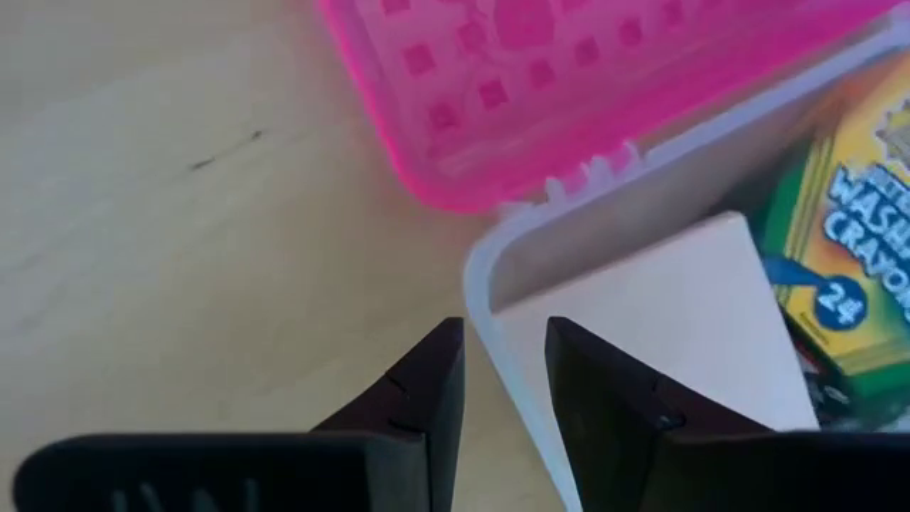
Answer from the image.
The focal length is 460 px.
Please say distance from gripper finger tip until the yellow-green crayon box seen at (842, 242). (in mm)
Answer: 107 millimetres.
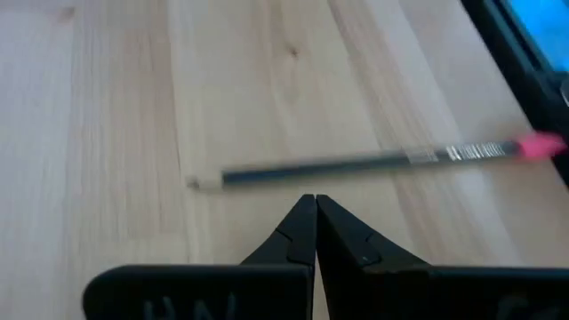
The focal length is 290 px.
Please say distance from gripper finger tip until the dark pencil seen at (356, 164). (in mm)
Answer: 39 millimetres.
